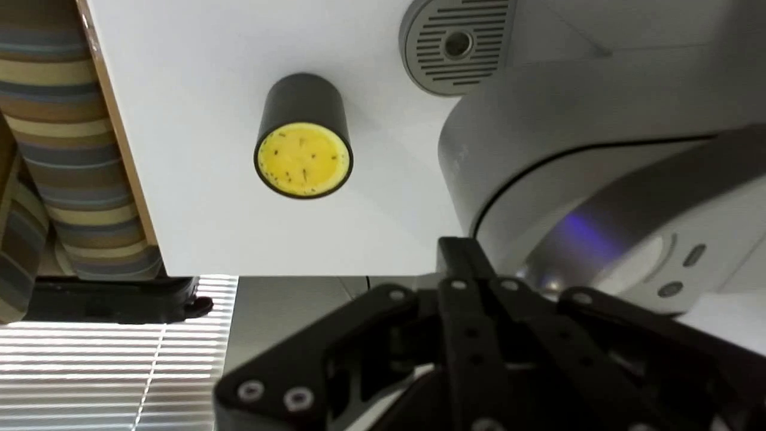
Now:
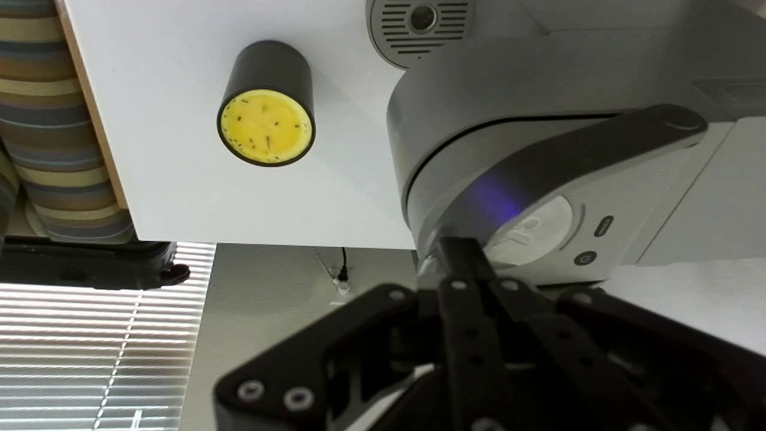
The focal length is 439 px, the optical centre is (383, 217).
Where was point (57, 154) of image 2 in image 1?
[87, 193]
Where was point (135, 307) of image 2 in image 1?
[159, 342]
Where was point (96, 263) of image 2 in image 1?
[120, 298]
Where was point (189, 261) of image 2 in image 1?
[212, 293]
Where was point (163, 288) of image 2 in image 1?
[186, 322]
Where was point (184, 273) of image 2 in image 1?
[207, 305]
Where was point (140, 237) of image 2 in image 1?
[169, 273]
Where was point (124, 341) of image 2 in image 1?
[149, 377]
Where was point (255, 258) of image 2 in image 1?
[278, 288]
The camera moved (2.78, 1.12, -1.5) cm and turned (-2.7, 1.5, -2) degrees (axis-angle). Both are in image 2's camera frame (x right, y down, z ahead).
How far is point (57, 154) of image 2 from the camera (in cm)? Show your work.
Same point in image 1: (87, 193)
Lens distortion: small
With the camera's turn undone = (87, 193) rotated by (2.7, -1.5, 2) degrees = (70, 161)
Disparity in x = 70 - 57 = 13 px
Pixels from centre = 70 - 383 = -313 px
Depth = (focal length × move right - pixels from centre × move ahead) / disparity = (439 × 2.78 - (-313) × (-1.5)) / 13 = (1220.42 - 469.5) / 13 = 750.92 / 13 = 57.8 cm
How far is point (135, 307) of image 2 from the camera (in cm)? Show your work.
Same point in image 1: (159, 342)
Lens distortion: small
With the camera's turn undone = (159, 342) rotated by (2.7, -1.5, 2) degrees = (143, 313)
Disparity in x = 143 - 135 = 8 px, too small to triangulate
Depth ≈ 105.1 cm
